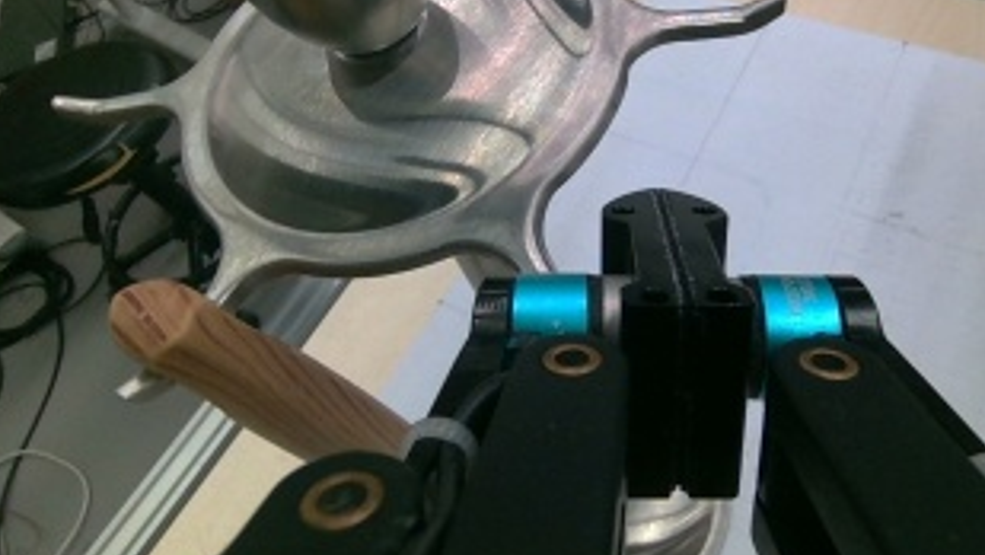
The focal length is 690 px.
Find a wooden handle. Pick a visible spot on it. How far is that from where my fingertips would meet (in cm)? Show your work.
Where the fingertips would meet: at (649, 262), depth ≈ 11.4 cm
Wooden handle: at (272, 387), depth ≈ 15.0 cm
Ahead = object depth - fingertip depth = 15.0 - 11.4 = 3.6 cm
Right of the fingertips ≈ -7.9 cm
Down from the fingertips ≈ 3.0 cm
Total distance = sqrt(ahead^2 + right^2 + down^2) = sqrt(3.6^2 + (-7.9)^2 + 3.0^2) = 9.2 cm
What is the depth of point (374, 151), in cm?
12.2
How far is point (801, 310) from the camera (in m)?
0.09
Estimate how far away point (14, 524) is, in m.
1.14
